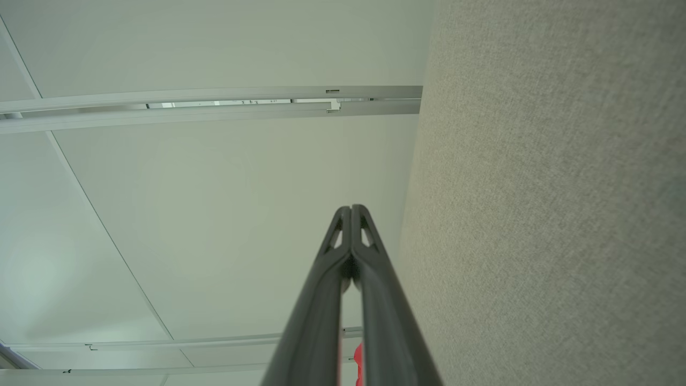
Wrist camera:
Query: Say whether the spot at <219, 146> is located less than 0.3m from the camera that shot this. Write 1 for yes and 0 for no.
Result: 0
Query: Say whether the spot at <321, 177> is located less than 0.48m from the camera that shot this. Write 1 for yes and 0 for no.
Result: 0
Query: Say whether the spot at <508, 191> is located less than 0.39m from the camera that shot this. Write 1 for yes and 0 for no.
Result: 1
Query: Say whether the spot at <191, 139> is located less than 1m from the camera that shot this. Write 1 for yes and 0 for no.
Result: 1
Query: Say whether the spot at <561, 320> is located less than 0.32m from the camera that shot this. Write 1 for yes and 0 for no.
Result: 1
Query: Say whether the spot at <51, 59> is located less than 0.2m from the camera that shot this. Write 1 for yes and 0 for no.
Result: 0
